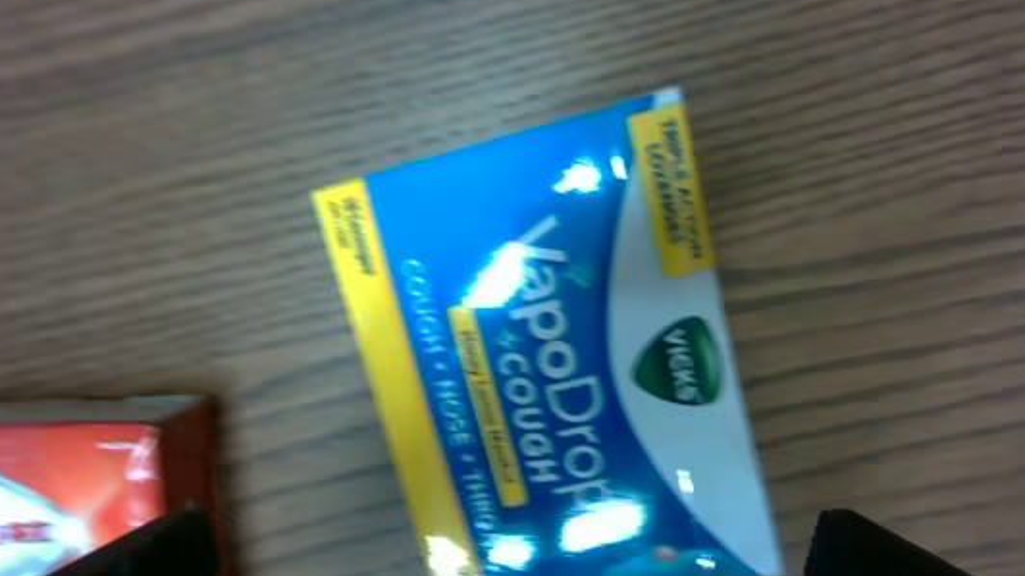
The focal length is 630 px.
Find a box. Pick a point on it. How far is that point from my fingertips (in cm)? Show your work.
Where the fingertips would meet: at (501, 545), depth ~ 9.5 cm
Box: at (523, 251), depth ~ 13.2 cm
Ahead = object depth - fingertip depth = 13.2 - 9.5 = 3.7 cm
Right of the fingertips ~ 0.4 cm
Down from the fingertips ~ -4.8 cm
Distance = sqrt(ahead**2 + right**2 + down**2) = sqrt(3.7**2 + 0.4**2 + (-4.8)**2) = 6.1 cm
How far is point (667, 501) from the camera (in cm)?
14.0
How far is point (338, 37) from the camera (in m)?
0.155
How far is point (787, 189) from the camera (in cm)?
15.4
